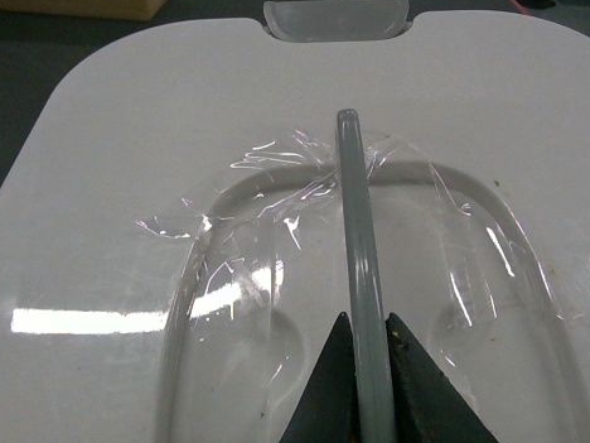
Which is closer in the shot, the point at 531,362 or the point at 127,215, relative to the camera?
the point at 531,362

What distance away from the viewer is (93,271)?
143 millimetres

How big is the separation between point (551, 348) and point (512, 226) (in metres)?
0.038

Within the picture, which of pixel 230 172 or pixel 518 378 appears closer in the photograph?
pixel 518 378

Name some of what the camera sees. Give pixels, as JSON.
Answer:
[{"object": "clear handle", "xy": [353, 234]}]

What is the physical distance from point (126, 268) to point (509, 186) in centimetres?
11.8

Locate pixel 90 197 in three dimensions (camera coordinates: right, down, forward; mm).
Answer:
(-63, -7, 161)

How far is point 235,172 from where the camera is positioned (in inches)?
6.46

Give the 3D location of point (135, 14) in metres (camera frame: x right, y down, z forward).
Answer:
(-0.284, -0.371, 0.923)

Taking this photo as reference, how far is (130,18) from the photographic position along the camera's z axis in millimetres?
926

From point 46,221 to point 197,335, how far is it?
2.45 inches

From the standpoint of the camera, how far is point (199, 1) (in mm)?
1039

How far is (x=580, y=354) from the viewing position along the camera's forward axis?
12.3 cm

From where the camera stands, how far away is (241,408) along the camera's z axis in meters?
0.120

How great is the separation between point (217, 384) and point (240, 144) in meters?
0.082

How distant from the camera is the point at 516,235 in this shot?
145 mm

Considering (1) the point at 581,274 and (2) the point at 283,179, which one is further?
(2) the point at 283,179

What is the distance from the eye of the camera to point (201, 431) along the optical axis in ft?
0.386
